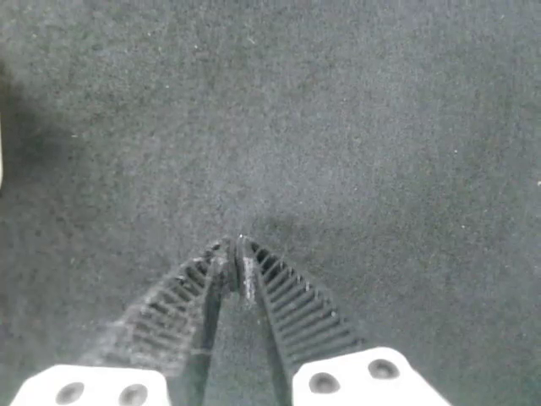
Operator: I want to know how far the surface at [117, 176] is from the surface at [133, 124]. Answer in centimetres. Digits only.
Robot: 1.9
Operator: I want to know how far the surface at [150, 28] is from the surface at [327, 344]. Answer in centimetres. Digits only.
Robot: 12.1
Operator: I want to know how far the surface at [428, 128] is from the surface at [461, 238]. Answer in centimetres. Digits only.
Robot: 4.3
